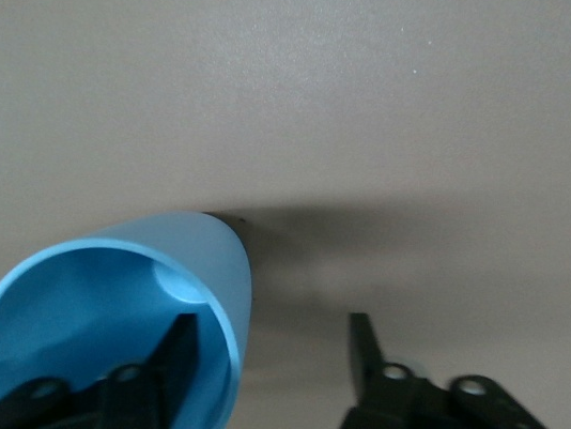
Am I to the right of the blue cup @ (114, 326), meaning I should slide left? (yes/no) Yes.
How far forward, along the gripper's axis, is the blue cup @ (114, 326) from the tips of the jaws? 9 mm.
